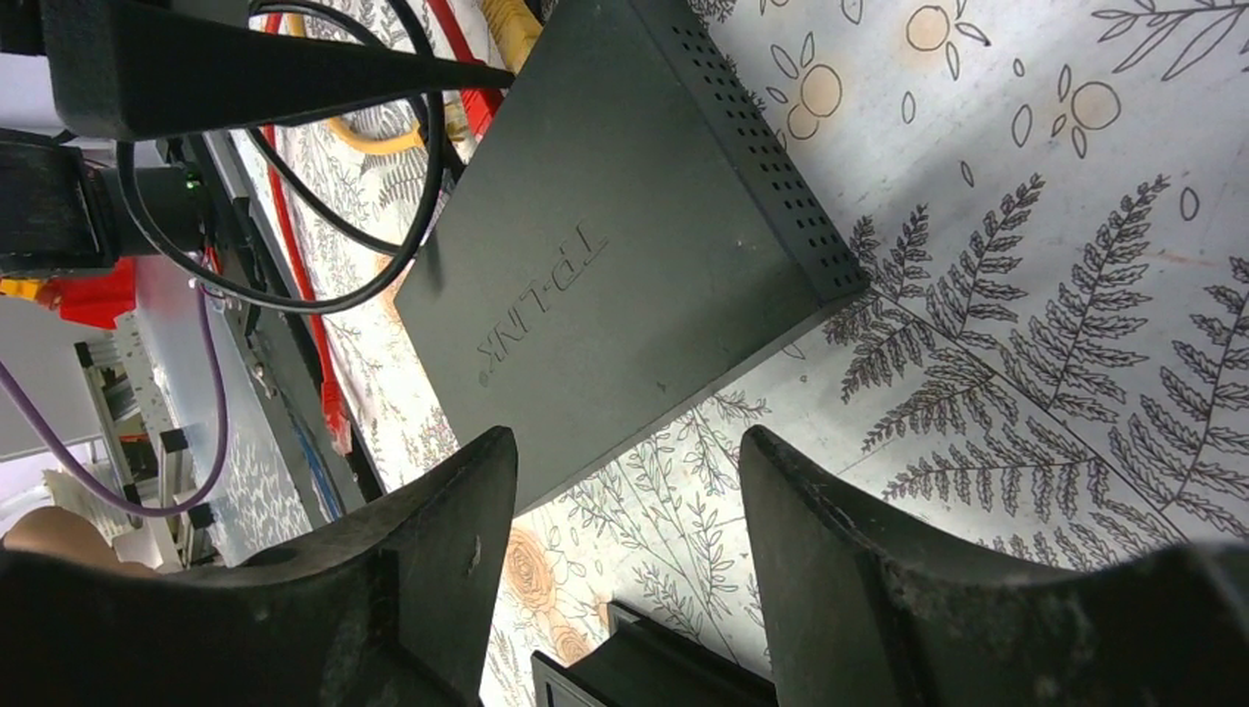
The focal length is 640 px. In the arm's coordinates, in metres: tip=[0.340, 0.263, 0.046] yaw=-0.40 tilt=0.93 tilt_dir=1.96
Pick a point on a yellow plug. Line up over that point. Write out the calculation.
Yellow plug: pixel (508, 30)
Where the gripper would land: (680, 417)
Gap right in the picture ≈ -0.074 m
Gap up in the picture ≈ 0.102 m
Picture right, in the arm's axes = (cos(yaw), sin(yaw)) = (cos(-0.40), sin(-0.40)) = (0.921, -0.389)
Picture up, in the arm's axes = (-sin(yaw), cos(yaw)) = (0.389, 0.921)
Move = gap right × picture right + gap up × picture up = -0.074 × (0.921, -0.389) + 0.102 × (0.389, 0.921) = (-0.028, 0.123) m
Goal = tip + move = (0.340, 0.263) + (-0.028, 0.123) = (0.312, 0.386) m
Length of the move = √((-0.028)² + 0.123²) = 0.126 m
Lined up to begin with (within 0.02 m)? 0.126 ≥ 0.02, so no
